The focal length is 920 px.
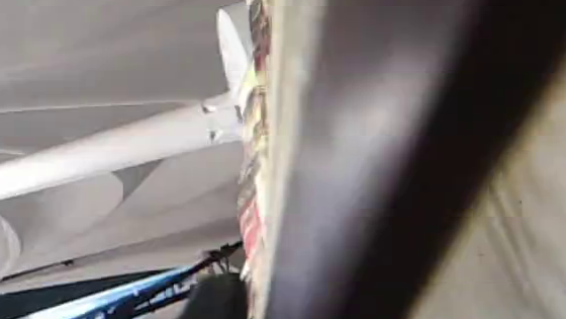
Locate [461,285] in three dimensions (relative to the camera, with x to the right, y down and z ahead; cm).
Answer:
(6.9, 4.9, 36.1)

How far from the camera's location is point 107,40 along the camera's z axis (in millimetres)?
2094

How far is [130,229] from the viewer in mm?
3079

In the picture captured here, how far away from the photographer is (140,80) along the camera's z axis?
7.674 ft

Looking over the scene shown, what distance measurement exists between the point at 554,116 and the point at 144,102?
226.0 centimetres

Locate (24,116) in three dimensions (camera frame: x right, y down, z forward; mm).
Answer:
(-659, -109, 2336)

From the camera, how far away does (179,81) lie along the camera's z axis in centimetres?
240.0

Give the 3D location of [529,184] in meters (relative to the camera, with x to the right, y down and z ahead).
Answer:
(0.071, 0.007, 0.268)

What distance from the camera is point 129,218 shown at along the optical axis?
118.09 inches

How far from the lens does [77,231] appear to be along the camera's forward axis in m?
2.978

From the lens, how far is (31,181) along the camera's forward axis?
62.6 cm

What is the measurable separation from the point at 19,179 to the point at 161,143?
9.8 cm

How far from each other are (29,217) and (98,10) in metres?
1.036

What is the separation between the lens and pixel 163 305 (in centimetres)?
316.8

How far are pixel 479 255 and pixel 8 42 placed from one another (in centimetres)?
179.7

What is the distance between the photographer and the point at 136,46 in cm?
216.7
